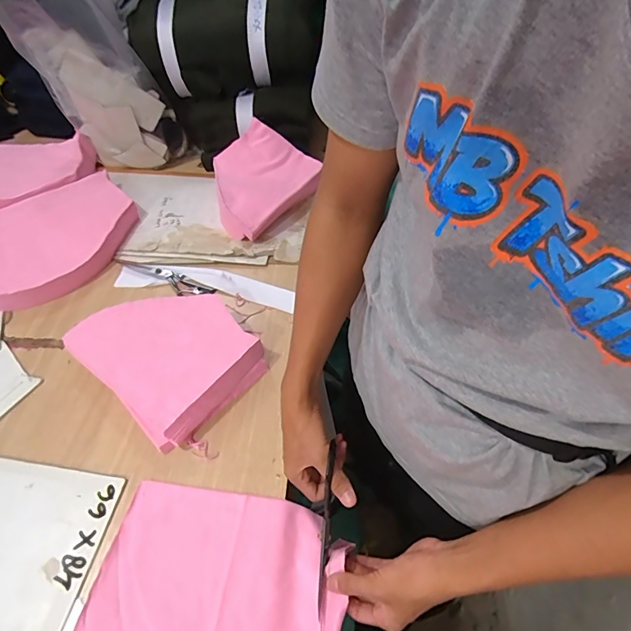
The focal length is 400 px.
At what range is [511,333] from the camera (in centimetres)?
29.5

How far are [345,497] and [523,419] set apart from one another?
0.816ft

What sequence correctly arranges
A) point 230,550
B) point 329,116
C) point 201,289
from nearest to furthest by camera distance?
point 329,116, point 230,550, point 201,289

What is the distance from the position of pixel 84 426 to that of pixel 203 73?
0.811 metres

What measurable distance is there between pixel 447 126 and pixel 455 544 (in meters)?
0.411

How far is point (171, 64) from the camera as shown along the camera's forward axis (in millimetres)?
799

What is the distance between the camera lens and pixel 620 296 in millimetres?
206

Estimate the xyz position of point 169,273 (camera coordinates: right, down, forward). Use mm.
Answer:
(-295, -86, 813)

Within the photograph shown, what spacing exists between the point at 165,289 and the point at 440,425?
609 millimetres

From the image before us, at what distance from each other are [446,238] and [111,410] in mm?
577

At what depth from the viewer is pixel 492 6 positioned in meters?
0.192

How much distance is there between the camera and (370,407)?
50.9 cm

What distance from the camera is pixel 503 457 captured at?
1.176ft

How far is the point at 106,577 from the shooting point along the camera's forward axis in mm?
478

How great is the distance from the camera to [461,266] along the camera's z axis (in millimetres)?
291

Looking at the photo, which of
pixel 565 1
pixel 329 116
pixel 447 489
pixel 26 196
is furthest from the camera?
pixel 26 196

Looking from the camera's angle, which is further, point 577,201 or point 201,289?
point 201,289

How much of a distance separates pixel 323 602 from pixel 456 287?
0.406m

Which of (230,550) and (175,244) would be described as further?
(175,244)

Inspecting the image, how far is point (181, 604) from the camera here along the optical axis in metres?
0.471

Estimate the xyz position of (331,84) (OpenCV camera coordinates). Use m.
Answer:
(0.013, -0.192, 0.335)

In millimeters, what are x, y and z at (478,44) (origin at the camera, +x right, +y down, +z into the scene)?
(83, -138, 205)

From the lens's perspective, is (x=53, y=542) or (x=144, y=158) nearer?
(x=53, y=542)
